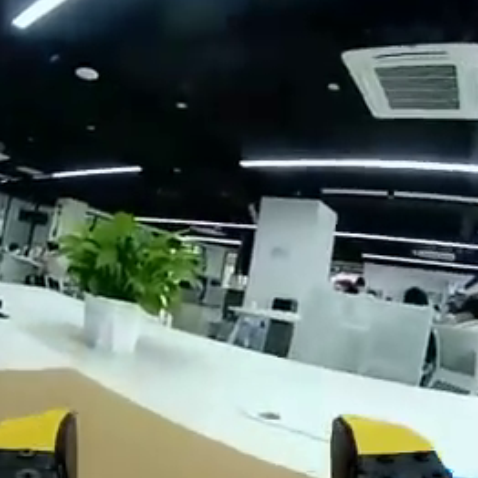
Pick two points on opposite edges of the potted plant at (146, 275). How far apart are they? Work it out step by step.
True size ≈ 28.8 cm
Edge pixels: (84, 293), (198, 262)
Apparent size = √((198 - 84)² + (293 - 262)²) = 118 px
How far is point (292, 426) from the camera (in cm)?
55.8
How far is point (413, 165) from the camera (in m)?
3.50
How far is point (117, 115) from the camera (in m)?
4.05
